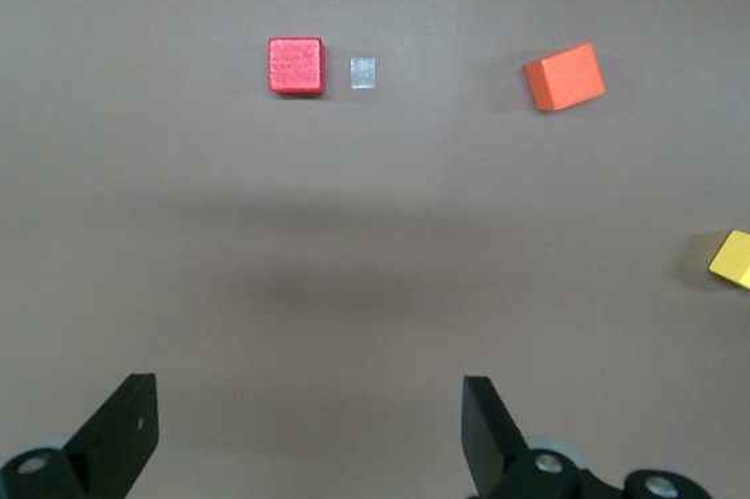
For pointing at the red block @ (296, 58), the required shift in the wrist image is up.
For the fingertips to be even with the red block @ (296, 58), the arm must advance 33.9 centimetres.
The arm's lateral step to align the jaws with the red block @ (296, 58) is 3.5 centimetres to the left.
